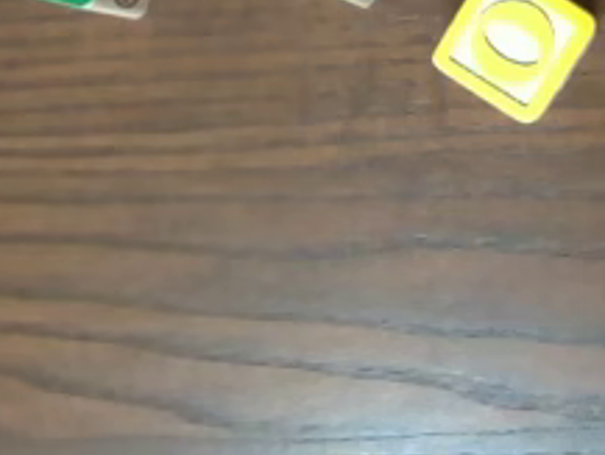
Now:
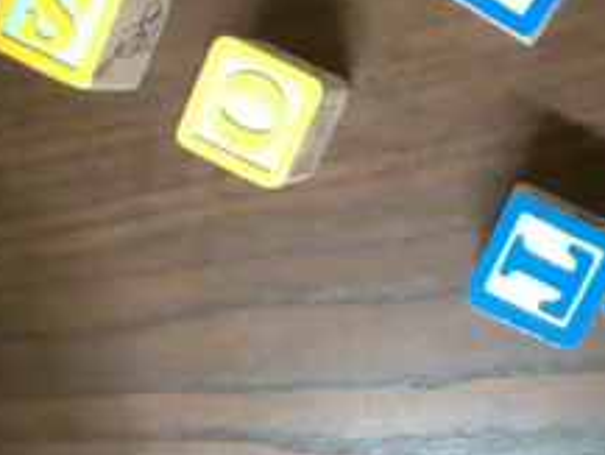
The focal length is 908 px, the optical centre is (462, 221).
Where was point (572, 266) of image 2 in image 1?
out of view
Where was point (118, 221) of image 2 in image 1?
[327, 143]
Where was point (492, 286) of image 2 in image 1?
out of view
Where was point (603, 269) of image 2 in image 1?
out of view
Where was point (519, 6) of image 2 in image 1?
out of view
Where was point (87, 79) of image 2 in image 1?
out of view
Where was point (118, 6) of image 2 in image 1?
out of view
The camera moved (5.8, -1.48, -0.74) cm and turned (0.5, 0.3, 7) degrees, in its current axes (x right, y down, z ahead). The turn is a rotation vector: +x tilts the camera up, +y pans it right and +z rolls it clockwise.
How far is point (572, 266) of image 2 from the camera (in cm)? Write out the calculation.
Same point in image 1: out of view, so can't triangulate
Depth ≈ 21.9 cm
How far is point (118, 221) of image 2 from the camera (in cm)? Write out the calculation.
Same point in image 1: (327, 143)
Lens distortion: small
Corrected for the turn = (327, 143) rotated by (-0.5, -0.3, -7) degrees = (314, 168)
Disparity in x = 314 - 118 = 196 px
Pixels from centre = 314 - 462 = -148 px
Depth = (focal length * move right - pixels from centre * move ahead) / disparity = (908 * 5.8 - (-148) * (-0.74)) / 196 = (5266.4 - 109.52) / 196 = 5156.88 / 196 = 26.3 cm
